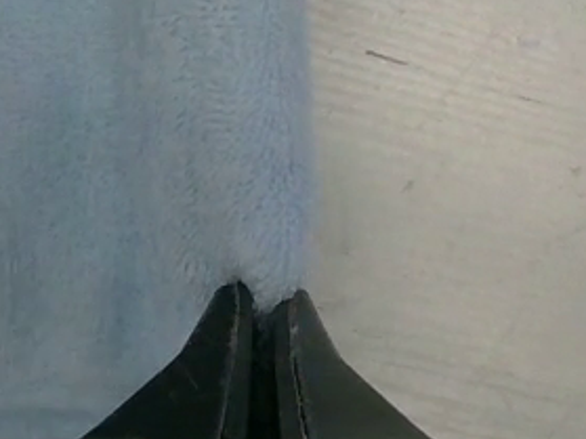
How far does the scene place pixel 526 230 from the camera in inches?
7.67

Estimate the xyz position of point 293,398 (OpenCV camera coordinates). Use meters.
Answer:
(0.000, 0.020, 0.095)

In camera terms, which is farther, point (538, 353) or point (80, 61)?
point (538, 353)

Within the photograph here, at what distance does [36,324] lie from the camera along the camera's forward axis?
181mm

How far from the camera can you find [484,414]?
198mm

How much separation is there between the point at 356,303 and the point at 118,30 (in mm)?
81

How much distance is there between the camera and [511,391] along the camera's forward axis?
0.198 meters

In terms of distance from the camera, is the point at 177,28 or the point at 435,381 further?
the point at 435,381

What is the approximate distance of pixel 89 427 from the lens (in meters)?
0.185

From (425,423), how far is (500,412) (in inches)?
0.73

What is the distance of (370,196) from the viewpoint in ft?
0.625

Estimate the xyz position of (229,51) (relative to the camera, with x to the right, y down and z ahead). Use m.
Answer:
(-0.013, -0.035, 0.173)

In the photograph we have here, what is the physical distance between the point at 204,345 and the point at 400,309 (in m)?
0.089

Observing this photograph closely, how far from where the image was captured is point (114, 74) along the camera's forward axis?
177 mm

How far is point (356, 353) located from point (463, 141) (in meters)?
0.055

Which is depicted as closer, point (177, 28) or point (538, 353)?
point (177, 28)

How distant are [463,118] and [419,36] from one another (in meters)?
0.021

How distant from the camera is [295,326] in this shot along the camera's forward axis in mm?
121

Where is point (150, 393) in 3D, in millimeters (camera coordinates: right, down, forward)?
(-16, 20, 95)

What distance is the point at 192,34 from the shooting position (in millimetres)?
174

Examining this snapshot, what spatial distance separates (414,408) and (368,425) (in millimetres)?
115
